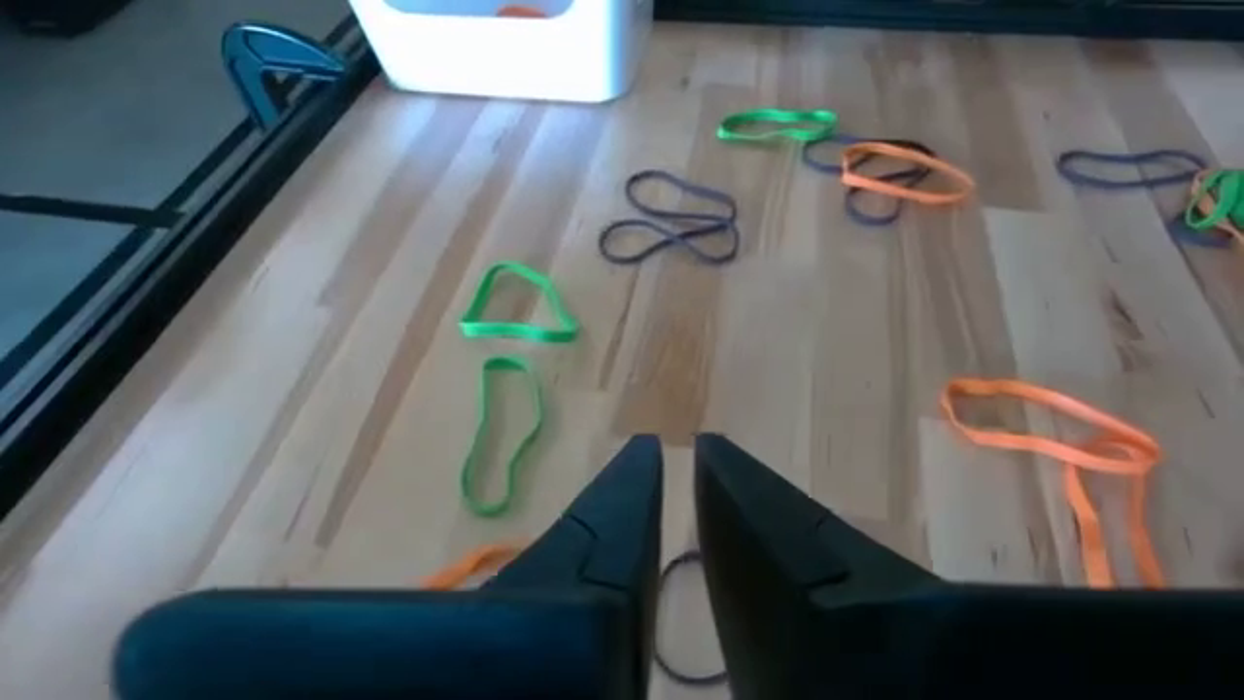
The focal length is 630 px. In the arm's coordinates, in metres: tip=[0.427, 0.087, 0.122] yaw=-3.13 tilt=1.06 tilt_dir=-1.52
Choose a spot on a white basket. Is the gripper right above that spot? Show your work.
White basket: pixel (455, 49)
Going straight down, the gripper lands at: (688, 667)
Offset right in the image ≈ -0.127 m
Offset up in the image ≈ 0.356 m
Image right, in the arm's axes = (cos(yaw), sin(yaw)) = (cos(-3.13), sin(-3.13)) = (-1.000, -0.012)
Image up, in the arm's axes = (-sin(yaw), cos(yaw)) = (0.012, -1.000)
Move = offset right × image right + offset up × image up = -0.127 × (-1.000, -0.012) + 0.356 × (0.012, -1.000) = (0.131, -0.354) m
Goal = tip + move = (0.427, 0.087) + (0.131, -0.354) = (0.558, -0.267) m
Distance to move = √(0.131² + (-0.354)²) = 0.377 m
Lined up (within 0.02 m)? 0.377 ≥ 0.02, so no
